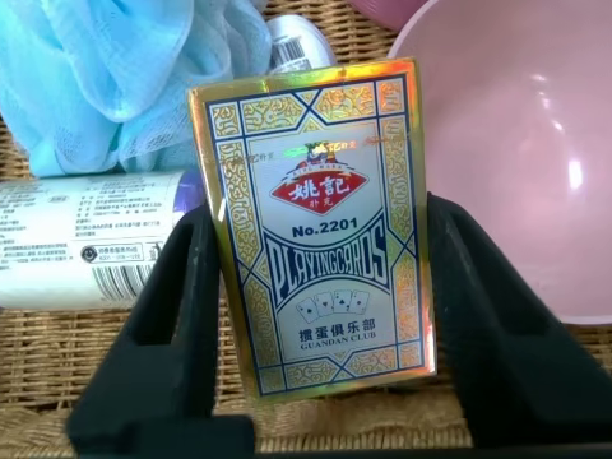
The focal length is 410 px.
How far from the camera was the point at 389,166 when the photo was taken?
0.11m

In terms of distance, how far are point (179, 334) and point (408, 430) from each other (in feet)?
0.40

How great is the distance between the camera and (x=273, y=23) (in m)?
0.22

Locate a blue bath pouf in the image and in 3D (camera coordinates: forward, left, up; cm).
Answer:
[111, 77], at (14.8, 7.2, 5.6)

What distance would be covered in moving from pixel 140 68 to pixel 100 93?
18 mm

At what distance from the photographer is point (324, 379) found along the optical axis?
12.1 cm

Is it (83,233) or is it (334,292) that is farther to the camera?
(83,233)

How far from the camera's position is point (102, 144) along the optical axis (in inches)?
6.43

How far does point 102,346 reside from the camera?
0.23 m

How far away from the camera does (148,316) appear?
8.2 centimetres

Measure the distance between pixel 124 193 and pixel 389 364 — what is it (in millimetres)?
131

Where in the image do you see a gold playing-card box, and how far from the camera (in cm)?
(320, 236), 11.0 cm

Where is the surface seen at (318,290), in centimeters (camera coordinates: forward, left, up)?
(11.4, -0.3, -1.7)

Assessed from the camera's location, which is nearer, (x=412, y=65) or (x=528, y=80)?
(x=412, y=65)

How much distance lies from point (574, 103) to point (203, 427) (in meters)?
0.24

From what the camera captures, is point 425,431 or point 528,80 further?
point 528,80

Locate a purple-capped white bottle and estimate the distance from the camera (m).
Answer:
(65, 242), 0.175 m

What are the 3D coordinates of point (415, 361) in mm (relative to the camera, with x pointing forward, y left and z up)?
(124, -32, -39)

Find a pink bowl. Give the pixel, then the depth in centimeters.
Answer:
(575, 152), 22.0 centimeters

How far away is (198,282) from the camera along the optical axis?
89 mm

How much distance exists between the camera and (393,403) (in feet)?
0.65
